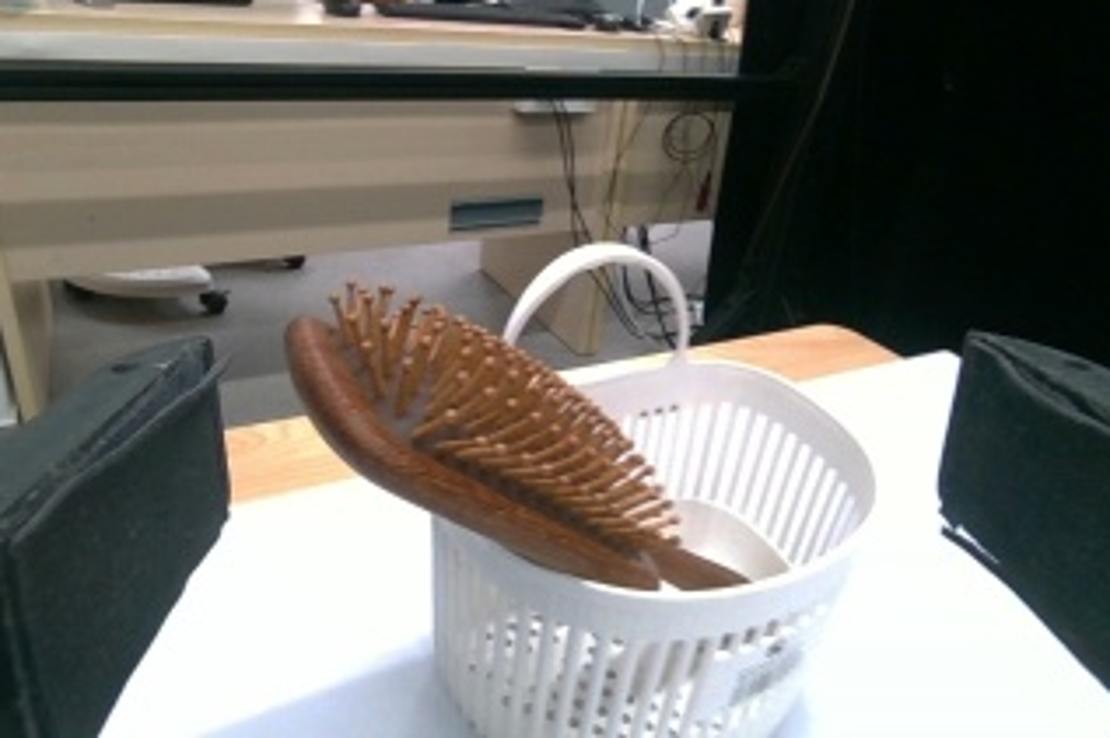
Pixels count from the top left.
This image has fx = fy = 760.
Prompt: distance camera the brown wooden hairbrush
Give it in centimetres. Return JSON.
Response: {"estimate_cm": 18}

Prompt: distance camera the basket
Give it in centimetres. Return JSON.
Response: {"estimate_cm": 22}

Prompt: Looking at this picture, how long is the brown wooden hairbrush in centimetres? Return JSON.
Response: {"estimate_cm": 12}

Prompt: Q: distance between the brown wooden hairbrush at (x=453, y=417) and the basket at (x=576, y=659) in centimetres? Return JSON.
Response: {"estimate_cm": 9}

